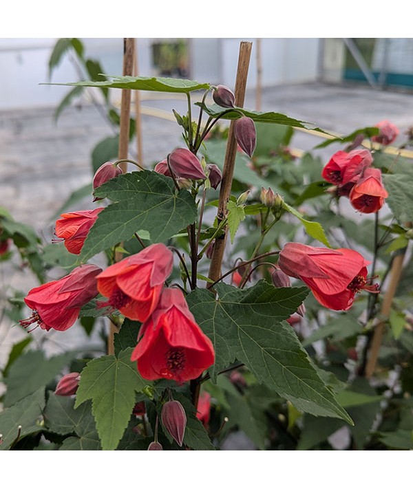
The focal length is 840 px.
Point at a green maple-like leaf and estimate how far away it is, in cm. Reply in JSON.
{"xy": [263, 341], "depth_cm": 44.7}
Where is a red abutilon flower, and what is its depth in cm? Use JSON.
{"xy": [327, 273], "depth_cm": 46.6}
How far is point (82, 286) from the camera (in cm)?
45.0
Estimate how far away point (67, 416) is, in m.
0.548
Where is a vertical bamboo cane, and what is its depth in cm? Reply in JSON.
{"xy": [124, 144], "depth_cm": 63.8}
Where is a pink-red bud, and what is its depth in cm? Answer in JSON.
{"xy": [174, 420], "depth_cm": 46.7}
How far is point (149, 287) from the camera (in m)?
0.418
